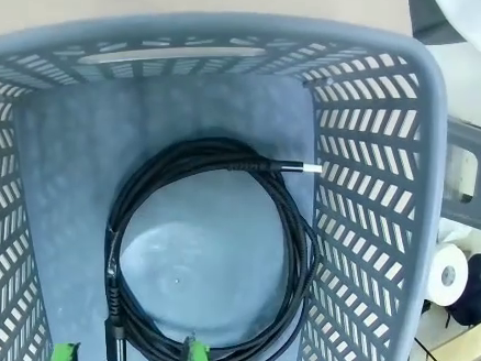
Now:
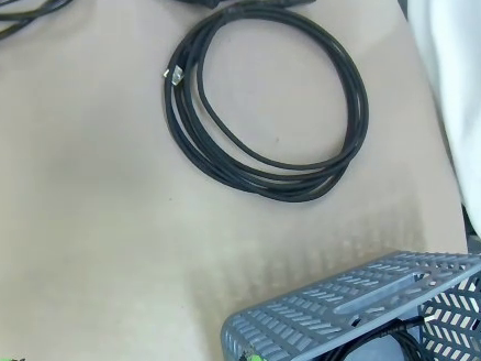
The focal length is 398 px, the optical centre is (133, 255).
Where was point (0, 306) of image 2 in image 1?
out of view
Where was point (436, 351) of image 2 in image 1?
[327, 231]
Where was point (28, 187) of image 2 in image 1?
out of view
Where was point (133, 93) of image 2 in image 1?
out of view
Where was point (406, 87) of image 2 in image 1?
out of view
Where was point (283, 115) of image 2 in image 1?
out of view
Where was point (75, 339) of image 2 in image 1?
out of view
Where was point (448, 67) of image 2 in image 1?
out of view
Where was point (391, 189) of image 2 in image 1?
out of view
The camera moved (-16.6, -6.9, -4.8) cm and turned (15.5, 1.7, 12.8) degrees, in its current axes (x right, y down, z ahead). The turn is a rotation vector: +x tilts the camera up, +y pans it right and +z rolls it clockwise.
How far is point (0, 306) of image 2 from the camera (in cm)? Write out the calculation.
Match in image 1: out of view, so can't triangulate
Depth by eye ≈ 29.3 cm
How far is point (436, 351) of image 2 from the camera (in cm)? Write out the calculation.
Match in image 1: (327, 231)
Lens distortion: too large to triangulate
Depth by eye ≈ 29.3 cm
